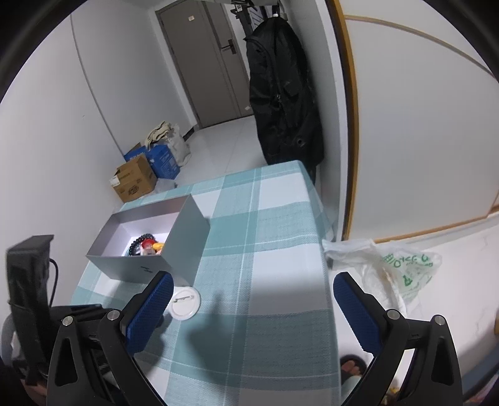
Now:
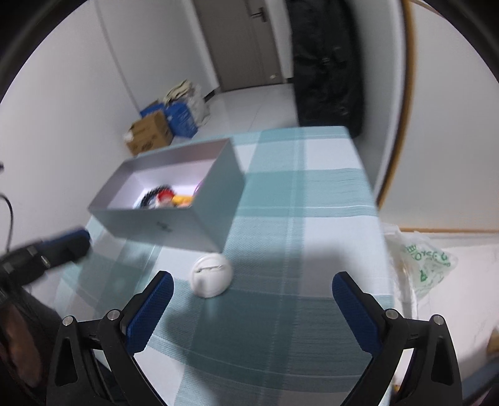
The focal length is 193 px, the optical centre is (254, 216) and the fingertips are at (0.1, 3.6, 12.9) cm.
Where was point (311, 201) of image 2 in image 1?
[261, 237]
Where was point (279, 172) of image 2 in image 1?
[237, 215]
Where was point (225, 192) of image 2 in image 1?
[189, 239]
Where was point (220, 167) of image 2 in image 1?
[184, 218]
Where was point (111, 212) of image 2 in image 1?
[105, 258]
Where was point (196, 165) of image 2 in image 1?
[168, 216]
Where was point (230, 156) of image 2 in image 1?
[193, 207]
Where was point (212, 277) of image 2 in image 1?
[185, 305]
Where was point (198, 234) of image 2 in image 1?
[170, 273]
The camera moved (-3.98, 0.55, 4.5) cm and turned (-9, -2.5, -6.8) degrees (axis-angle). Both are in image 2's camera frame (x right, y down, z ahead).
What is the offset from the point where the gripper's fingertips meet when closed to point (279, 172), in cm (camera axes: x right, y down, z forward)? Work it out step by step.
Same point in image 1: (237, 215)
Lens distortion: small
Corrected for the turn = (237, 215) rotated by (9, 2.5, 6.8) degrees = (247, 183)
Parallax in x = 247 - 279 = -32 px
Pixels from centre = 247 - 254 = -7 px
Depth = (focal length × move right - pixels from centre × move ahead) / parallax = (193 × (-3.98) - (-7) × 4.5) / (-32) = (-768.14 - (-31.5)) / (-32) = -736.64 / (-32) = 23.0 cm
Right of the camera ≈ 3.1 cm
Down from the camera ≈ -5.4 cm
From the fingertips = (right, down, depth) - fingertips = (3.1, -5.4, 23.0) - (0.1, 3.6, 12.9) = (3.0, -9.0, 10.1) cm
Is that point where the fingertips would close? no
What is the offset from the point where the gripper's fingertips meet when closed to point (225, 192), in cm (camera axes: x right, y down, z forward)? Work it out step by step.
Same point in image 1: (189, 239)
Lens distortion: too large to triangulate
Depth by eye ≈ 17.4 cm
Right of the camera = (x - centre x) × depth / focal length = (225 - 254) × 17.4 / 193 = -2.6 cm
Down from the camera = (y - centre y) × depth / focal length = (192 - 216) × 17.4 / 193 = -2.2 cm
From the fingertips = (right, down, depth) - fingertips = (-2.6, -2.2, 17.4) - (0.1, 3.6, 12.9) = (-2.7, -5.8, 4.5) cm
Is that point where the fingertips would close? no
